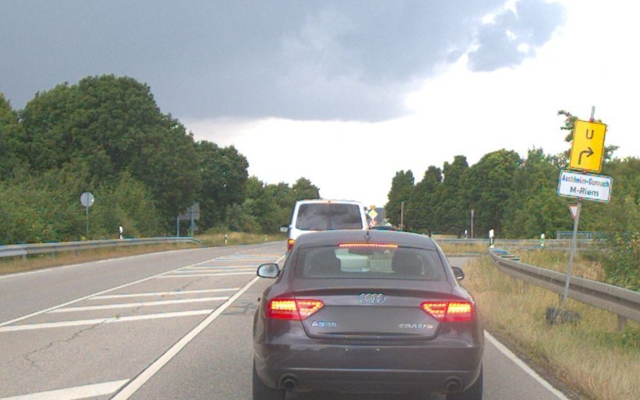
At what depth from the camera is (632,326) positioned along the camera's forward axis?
12625 millimetres

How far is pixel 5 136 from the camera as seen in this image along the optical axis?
253ft

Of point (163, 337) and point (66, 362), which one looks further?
point (163, 337)

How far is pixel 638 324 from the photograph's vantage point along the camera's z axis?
13.8 m

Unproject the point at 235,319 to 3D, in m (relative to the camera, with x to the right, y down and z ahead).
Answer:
(-1.32, 1.77, 17.62)

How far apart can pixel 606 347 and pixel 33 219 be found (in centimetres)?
3335

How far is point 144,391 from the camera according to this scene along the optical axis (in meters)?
9.99

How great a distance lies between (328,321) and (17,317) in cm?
1038

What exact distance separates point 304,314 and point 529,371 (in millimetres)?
4095

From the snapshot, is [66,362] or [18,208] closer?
[66,362]

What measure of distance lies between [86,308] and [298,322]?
11864mm

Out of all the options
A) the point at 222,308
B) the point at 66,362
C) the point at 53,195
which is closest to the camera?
the point at 66,362

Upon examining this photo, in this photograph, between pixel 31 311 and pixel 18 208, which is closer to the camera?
pixel 31 311

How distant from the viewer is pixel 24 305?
19581 millimetres

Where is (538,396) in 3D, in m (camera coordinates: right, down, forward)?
(1.91, 1.63, 9.79)

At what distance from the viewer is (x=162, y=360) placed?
479 inches

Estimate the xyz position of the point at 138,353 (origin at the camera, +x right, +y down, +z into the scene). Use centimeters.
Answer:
(-206, 165, 1275)

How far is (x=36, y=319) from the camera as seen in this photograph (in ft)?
56.5

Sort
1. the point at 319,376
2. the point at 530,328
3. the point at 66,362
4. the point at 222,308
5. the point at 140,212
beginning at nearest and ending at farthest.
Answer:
the point at 319,376 → the point at 66,362 → the point at 530,328 → the point at 222,308 → the point at 140,212

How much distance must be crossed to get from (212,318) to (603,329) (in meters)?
6.50

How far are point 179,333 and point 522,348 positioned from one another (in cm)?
465

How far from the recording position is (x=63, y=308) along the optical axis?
63.7 ft

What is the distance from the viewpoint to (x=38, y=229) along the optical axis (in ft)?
136
